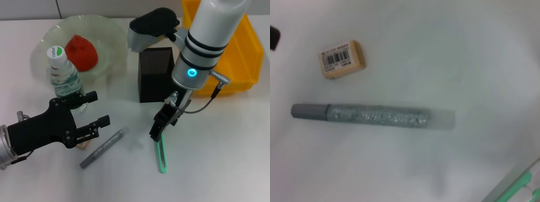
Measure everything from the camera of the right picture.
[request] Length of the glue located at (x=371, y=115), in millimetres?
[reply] Looks like 131 mm.
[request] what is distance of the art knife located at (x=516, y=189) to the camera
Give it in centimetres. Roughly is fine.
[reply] Roughly 20 cm from the viewpoint.
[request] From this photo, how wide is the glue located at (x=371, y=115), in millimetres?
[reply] Around 15 mm, I'd say.
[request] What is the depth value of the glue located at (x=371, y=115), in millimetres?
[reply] It's 226 mm away.
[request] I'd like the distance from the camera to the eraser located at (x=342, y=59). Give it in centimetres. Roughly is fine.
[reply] Close to 23 cm.
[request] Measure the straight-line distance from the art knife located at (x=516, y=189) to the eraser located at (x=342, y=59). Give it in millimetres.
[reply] They're about 159 mm apart.
